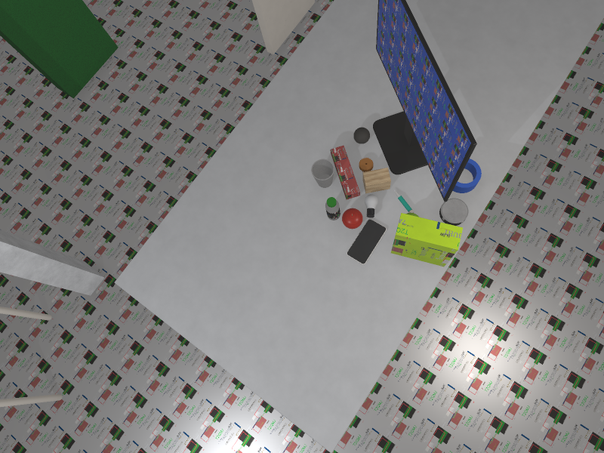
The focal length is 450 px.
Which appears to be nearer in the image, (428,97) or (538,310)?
(428,97)

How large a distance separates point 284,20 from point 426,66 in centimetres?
150.3

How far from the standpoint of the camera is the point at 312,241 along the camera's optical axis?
58.34 inches

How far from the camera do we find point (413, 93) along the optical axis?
4.157 ft

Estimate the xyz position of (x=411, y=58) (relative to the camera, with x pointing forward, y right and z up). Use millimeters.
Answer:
(1184, 291, 445)

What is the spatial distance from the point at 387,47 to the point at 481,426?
149.5 cm

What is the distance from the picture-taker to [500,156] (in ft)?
4.881

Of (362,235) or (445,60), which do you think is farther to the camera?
(445,60)

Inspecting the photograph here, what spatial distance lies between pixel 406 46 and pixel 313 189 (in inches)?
21.57

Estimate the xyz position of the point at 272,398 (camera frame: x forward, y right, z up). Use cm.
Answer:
(135.2, -9.0, -52.0)

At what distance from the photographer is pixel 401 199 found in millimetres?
1472

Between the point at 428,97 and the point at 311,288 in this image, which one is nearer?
the point at 428,97

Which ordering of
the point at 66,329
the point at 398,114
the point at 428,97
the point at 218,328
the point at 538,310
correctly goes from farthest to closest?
the point at 66,329
the point at 538,310
the point at 398,114
the point at 218,328
the point at 428,97

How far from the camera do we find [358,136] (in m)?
1.520

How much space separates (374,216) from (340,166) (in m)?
0.206

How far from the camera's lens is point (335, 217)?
1.465m

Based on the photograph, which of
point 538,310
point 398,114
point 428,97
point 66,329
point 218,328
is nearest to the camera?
point 428,97

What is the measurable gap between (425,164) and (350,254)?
39.9 cm

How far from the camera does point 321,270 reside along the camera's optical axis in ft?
4.756

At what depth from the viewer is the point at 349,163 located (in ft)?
4.950

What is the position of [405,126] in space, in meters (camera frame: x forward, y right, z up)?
(1.553, 0.359, 0.348)

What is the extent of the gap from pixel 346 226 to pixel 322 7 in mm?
1630

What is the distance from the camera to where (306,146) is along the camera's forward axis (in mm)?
1590
